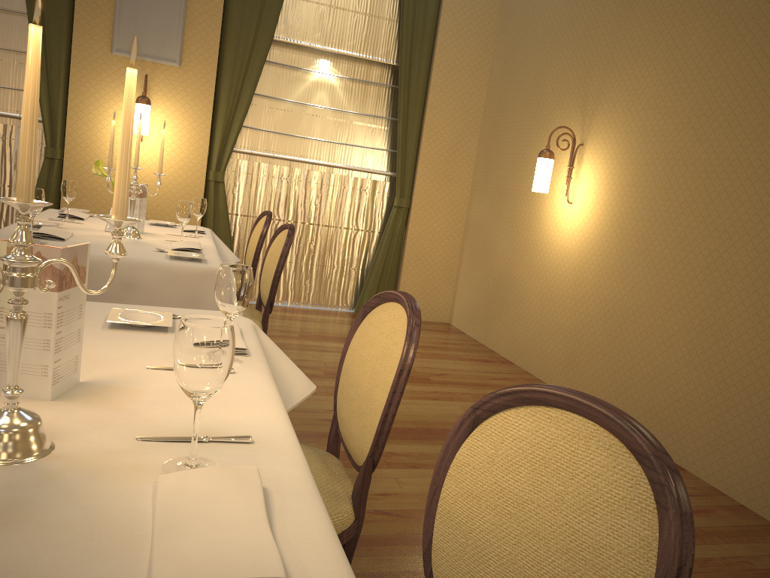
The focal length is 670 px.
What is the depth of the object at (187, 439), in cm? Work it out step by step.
Opposite edges: (136, 439), (253, 439)
True span ≈ 19.2 cm
Span in pixels = 253 − 136 = 117 px
Distance = focal length × true span / span in pixels = 670 × 19.2 / 117 = 109.9 cm
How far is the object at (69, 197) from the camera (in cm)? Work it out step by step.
Opposite edges: (69, 179), (67, 221)
True span ≈ 23.7 cm
Span in pixels = √((69 − 67)² + (221 − 179)²) = 42 px
Distance = focal length × true span / span in pixels = 670 × 23.7 / 42 = 378.1 cm
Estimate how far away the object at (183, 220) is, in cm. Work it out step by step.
Opposite edges: (181, 200), (181, 240)
True span ≈ 21.0 cm
Span in pixels = 240 − 200 = 40 px
Distance = focal length × true span / span in pixels = 670 × 21.0 / 40 = 351.8 cm
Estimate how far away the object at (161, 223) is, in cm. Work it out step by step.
Opposite edges: (148, 222), (177, 225)
True span ≈ 18.2 cm
Span in pixels = √((177 − 148)² + (225 − 222)²) = 29 px
Distance = focal length × true span / span in pixels = 670 × 18.2 / 29 = 420.5 cm
